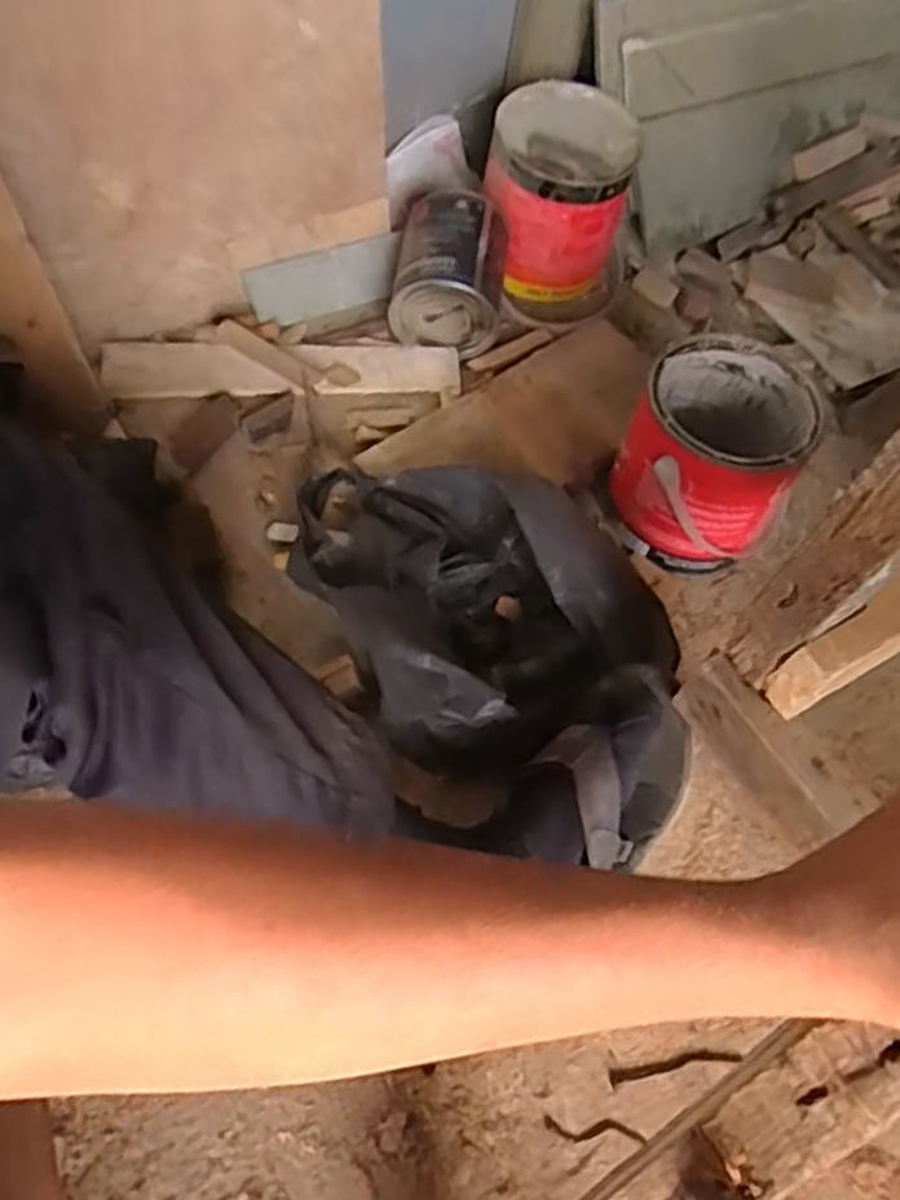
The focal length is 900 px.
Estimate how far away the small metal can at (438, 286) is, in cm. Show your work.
Opposite edges: (464, 190), (463, 361)
True size ≈ 17.6 cm
Size in the image = √((464 - 463)² + (361 - 190)²) = 171 px
Depth = focal length · true size / size in the image = 900 · 17.6 / 171 = 92.6 cm
